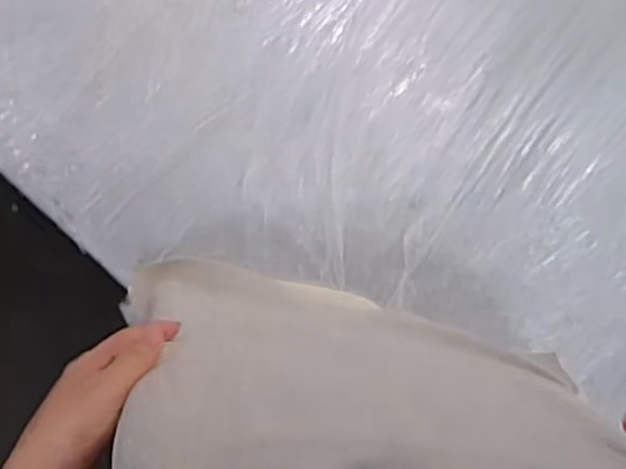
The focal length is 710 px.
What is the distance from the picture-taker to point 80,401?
0.487m

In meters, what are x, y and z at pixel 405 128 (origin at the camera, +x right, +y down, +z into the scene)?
(0.105, -0.126, 0.847)

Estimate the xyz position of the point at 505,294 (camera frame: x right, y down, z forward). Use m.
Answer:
(0.217, 0.068, 0.852)

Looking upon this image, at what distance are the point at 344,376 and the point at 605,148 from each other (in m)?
0.507

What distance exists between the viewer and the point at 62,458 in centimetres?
46.2

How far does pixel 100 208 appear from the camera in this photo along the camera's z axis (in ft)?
2.540

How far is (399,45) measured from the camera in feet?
2.808

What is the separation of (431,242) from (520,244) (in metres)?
0.106

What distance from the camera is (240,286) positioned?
0.729 m

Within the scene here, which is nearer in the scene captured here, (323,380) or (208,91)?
(323,380)

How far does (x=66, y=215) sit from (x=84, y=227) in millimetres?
24

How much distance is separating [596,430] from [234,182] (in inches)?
16.83

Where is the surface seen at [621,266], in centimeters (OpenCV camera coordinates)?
(35.6, 3.6, 88.0)

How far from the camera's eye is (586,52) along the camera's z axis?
0.895 m

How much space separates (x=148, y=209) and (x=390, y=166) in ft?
0.924

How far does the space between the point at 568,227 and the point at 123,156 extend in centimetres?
52.1

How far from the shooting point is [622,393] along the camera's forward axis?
0.875 meters

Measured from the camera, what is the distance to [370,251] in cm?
82.5

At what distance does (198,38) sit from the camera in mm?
810
